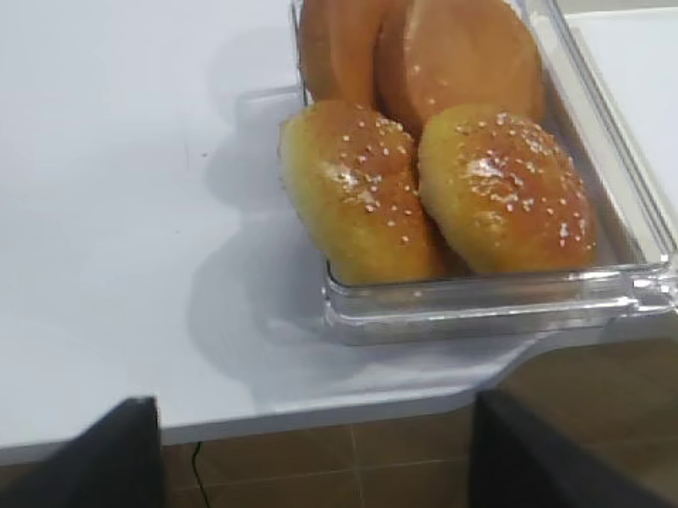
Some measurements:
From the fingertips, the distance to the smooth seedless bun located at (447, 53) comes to 0.252 metres.
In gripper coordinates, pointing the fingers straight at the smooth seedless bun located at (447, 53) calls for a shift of 0.064 metres to the right and 0.062 metres up.
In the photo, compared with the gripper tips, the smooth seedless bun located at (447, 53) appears higher.
